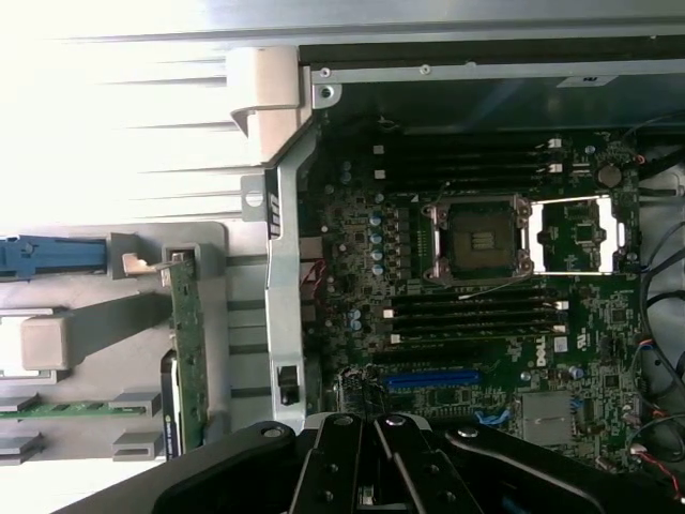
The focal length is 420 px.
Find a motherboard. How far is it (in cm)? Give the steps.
Position in the image: (474, 300)
Opposite edges: (469, 135), (469, 416)
Size in the image = 416 − 135 = 281 px
Physical size ≈ 24.1 cm
Distance from the camera = focal length × physical size / size in the image = 420 × 24.1 / 281 = 36.0 cm
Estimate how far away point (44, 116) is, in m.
0.365
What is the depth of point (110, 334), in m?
0.287
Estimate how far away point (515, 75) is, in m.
0.211
